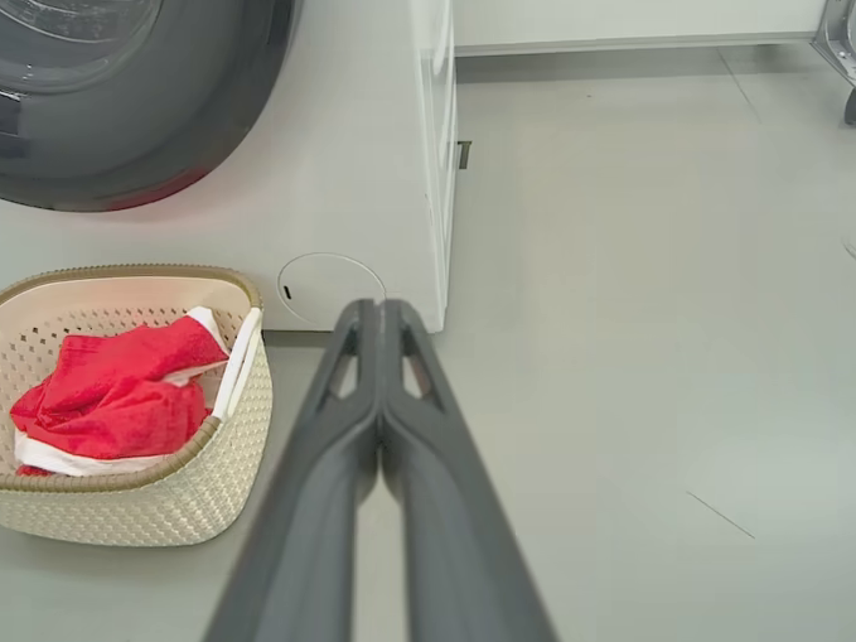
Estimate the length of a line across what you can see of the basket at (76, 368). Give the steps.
Real size ≈ 25.4 cm
Endpoints: (76, 270), (76, 541)
Size in pixels = 541 − 270 = 271 px
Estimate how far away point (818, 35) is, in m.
0.948
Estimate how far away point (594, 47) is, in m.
1.024
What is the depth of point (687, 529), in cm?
49.2
